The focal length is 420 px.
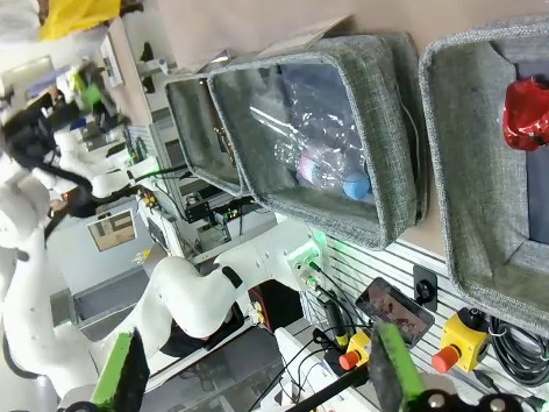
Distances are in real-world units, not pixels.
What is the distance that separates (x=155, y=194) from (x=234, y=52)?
1824 mm

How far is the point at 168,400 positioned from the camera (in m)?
4.279

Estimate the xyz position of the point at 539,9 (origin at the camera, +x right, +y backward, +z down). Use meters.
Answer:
(0.206, -0.255, -0.153)

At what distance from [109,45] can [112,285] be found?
9.416 feet

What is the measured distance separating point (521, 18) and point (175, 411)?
475.1cm

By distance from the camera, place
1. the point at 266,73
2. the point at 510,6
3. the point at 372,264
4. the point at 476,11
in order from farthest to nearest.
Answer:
the point at 372,264 → the point at 266,73 → the point at 476,11 → the point at 510,6

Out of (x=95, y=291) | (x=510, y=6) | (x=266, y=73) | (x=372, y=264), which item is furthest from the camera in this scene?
(x=95, y=291)

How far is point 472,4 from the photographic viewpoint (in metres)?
0.306

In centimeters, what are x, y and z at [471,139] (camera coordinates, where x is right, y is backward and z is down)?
(17.2, -33.7, -5.9)

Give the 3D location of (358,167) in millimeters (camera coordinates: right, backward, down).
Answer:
(106, -518, -49)

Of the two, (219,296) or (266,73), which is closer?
(266,73)

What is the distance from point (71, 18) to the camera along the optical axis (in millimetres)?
2004

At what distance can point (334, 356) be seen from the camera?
104.5 cm

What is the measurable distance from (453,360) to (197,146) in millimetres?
696

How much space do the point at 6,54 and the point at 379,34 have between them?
6041mm

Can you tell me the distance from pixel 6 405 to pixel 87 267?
6.284 feet

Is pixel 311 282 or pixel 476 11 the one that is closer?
pixel 476 11

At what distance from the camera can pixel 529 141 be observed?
27.4cm

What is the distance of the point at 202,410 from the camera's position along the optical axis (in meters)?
4.111

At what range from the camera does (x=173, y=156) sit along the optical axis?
2343 mm

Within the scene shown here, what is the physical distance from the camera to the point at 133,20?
2132 mm

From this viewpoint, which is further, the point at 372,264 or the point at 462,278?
the point at 372,264

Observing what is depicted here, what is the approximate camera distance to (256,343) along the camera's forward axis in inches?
178.90
